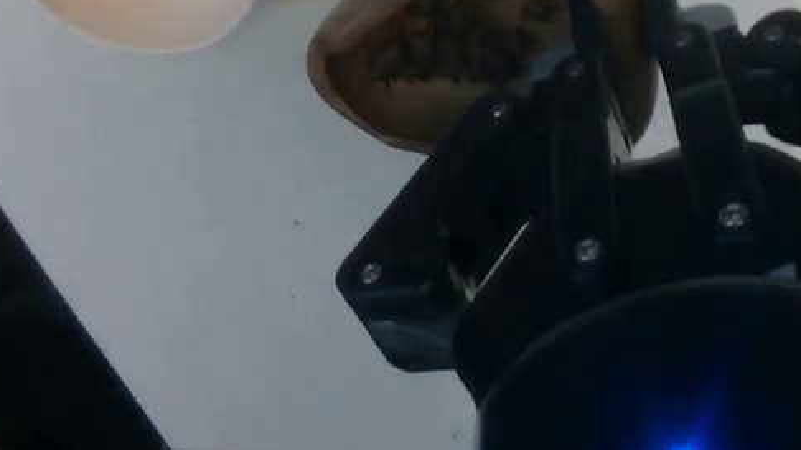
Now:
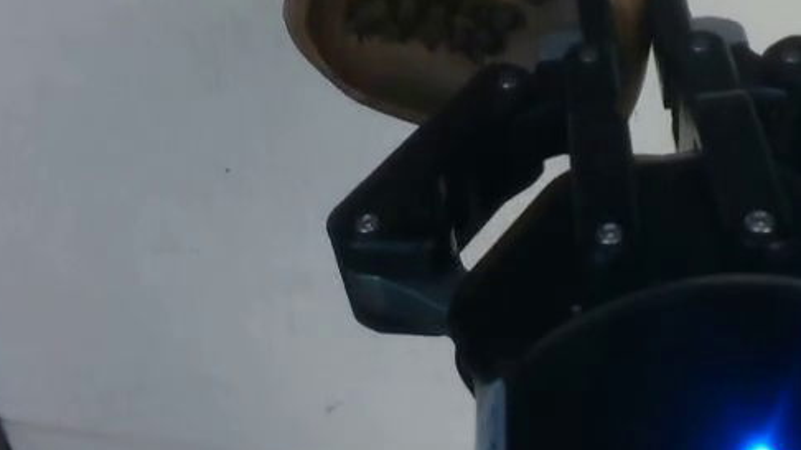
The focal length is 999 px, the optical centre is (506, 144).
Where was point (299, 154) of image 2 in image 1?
[354, 201]
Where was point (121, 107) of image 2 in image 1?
[189, 176]
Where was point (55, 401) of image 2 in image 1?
[211, 435]
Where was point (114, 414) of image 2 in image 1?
[264, 445]
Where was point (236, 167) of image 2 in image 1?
[302, 219]
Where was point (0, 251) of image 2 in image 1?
[130, 309]
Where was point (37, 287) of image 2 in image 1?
[168, 338]
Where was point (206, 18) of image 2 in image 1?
[237, 89]
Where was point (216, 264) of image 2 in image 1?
[311, 308]
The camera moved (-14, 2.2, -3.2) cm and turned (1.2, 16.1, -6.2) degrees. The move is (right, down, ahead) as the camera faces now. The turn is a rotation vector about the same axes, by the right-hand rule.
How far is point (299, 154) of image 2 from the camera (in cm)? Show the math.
Match in image 1: (354, 201)
Lens distortion: small
Without the rotation = (354, 201) rotated by (-1.2, -16.1, 6.2) degrees = (38, 194)
Disparity in x = 38 − 299 = -261 px
Pixels from centre = 38 − 506 = -468 px
Depth = (focal length × move right − pixels from centre × move ahead) ÷ disparity = (999 × (-14) − (-468) × (-3.2)) ÷ (-261) = (-13986 − 1497.6) ÷ (-261) = -15483.6 ÷ (-261) = 59.3 cm
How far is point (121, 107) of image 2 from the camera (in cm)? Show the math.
Match in image 1: (189, 176)
Lens distortion: small
Without the rotation = (189, 176) rotated by (-1.2, -16.1, 6.2) degrees = (-163, 147)
Disparity in x = -163 − 121 = -284 px
Pixels from centre = -163 − 506 = -669 px
Depth = (focal length × move right − pixels from centre × move ahead) ÷ disparity = (999 × (-14) − (-669) × (-3.2)) ÷ (-284) = (-13986 − 2140.8) ÷ (-284) = -16126.8 ÷ (-284) = 56.8 cm
